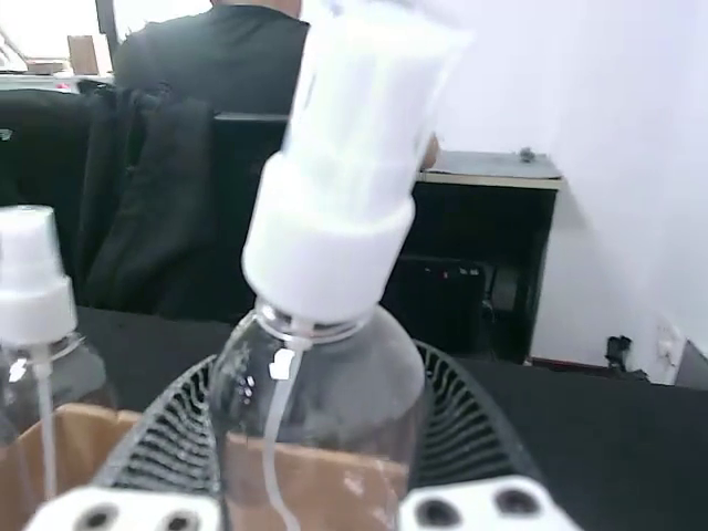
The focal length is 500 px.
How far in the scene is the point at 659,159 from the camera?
1.440m

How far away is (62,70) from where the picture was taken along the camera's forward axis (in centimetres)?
219.1

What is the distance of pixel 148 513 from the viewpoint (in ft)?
0.238

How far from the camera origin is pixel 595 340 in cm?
170.4

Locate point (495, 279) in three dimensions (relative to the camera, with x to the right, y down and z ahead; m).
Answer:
(0.510, 0.065, 1.734)

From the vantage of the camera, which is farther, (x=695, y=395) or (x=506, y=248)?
(x=506, y=248)

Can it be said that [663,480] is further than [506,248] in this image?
No

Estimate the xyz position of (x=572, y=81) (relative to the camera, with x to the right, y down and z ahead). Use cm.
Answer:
(68.7, -54.7, 153.9)

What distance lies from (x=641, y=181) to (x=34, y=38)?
2456mm

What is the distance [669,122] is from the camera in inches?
55.18

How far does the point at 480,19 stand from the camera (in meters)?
1.598

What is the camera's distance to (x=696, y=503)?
0.721ft

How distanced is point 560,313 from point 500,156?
588mm

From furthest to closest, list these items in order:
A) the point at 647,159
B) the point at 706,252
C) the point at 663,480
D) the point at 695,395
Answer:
the point at 647,159, the point at 706,252, the point at 695,395, the point at 663,480

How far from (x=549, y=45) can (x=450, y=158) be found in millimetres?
452

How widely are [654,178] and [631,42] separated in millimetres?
389

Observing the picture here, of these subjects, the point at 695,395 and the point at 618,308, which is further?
the point at 618,308

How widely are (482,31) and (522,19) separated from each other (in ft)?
0.400

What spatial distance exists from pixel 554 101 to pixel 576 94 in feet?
0.221

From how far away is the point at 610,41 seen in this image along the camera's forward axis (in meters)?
1.447

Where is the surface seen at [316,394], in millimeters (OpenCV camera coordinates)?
(-6, 26, 97)

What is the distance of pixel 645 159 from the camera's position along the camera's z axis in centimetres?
146.2

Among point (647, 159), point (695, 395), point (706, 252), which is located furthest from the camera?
point (647, 159)
